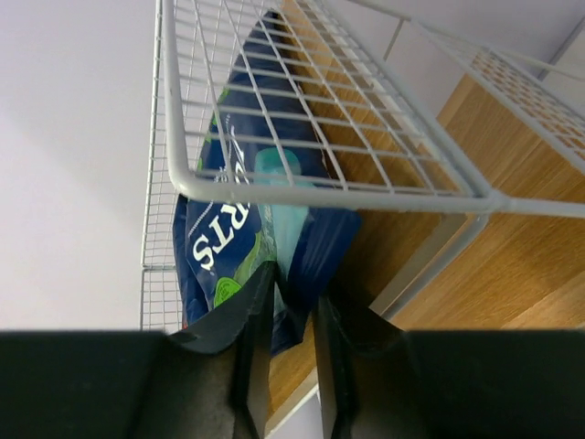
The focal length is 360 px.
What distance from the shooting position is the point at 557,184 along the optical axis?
0.219m

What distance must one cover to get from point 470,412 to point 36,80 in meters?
0.458

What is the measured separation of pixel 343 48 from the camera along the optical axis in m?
0.157

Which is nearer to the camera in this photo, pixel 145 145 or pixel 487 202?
pixel 487 202

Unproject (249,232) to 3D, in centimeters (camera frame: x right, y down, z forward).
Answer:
(-2.1, 0.4, 15.9)

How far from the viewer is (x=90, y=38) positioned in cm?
34.9

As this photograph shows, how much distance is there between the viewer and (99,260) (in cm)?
53.0

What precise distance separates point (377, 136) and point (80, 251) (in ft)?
1.702

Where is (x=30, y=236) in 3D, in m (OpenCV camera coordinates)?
(-0.354, 0.017, 0.471)

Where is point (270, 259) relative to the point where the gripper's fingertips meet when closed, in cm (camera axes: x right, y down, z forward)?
(-0.9, -0.5, -0.5)

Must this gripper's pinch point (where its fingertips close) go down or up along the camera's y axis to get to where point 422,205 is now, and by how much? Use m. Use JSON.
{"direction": "up", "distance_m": 0.024}

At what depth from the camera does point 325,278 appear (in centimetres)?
11.8

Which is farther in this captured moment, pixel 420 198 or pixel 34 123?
pixel 34 123

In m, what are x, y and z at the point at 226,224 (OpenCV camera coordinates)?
(-0.033, 0.000, 0.171)

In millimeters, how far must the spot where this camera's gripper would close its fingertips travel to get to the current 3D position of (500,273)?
180

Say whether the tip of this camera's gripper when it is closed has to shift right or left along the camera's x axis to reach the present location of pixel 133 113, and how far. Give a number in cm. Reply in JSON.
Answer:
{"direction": "left", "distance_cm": 18.4}

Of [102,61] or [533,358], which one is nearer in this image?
[533,358]

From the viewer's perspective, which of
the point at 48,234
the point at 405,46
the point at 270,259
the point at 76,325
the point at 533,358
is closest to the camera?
the point at 533,358

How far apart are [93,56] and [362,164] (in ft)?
1.166

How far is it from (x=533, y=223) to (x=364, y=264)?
16.6cm

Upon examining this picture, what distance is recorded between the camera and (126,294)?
1.945ft

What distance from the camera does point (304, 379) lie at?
0.544ft

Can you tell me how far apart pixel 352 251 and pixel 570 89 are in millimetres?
469

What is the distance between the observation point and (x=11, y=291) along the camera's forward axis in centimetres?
52.4

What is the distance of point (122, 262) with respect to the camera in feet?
1.792

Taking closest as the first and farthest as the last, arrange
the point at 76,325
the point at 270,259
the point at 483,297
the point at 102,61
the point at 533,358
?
the point at 533,358, the point at 270,259, the point at 483,297, the point at 102,61, the point at 76,325

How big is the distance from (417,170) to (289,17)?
0.451 feet
